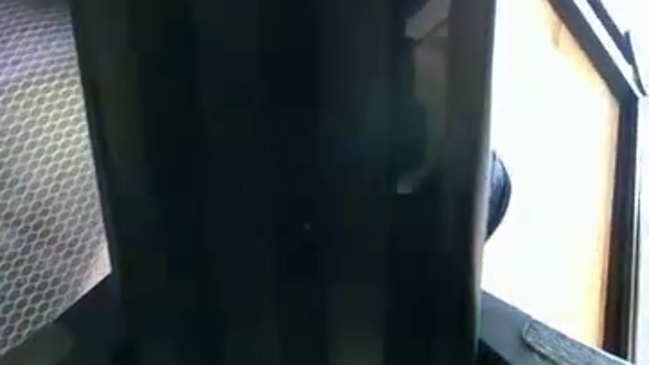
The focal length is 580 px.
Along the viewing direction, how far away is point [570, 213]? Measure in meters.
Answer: 0.600 m
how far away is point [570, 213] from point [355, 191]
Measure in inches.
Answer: 22.9 in
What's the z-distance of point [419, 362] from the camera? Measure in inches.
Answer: 2.8 in
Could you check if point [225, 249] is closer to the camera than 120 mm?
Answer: yep
